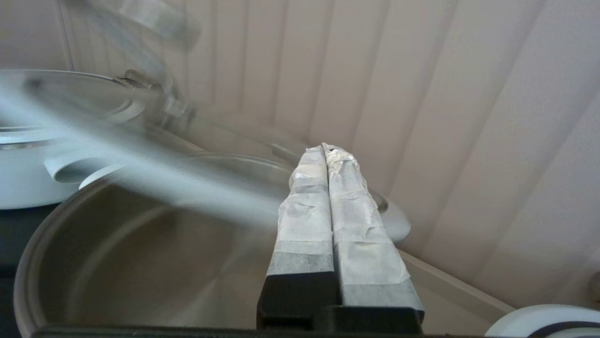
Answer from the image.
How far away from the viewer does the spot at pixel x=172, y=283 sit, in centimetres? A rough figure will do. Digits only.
36
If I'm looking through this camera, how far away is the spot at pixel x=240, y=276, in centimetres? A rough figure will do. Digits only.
38
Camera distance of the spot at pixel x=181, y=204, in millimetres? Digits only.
432
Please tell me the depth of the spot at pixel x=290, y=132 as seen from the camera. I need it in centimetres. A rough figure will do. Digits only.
51
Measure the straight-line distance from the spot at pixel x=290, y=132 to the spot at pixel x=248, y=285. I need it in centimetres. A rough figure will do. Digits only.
25
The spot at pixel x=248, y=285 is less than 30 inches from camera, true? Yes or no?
yes
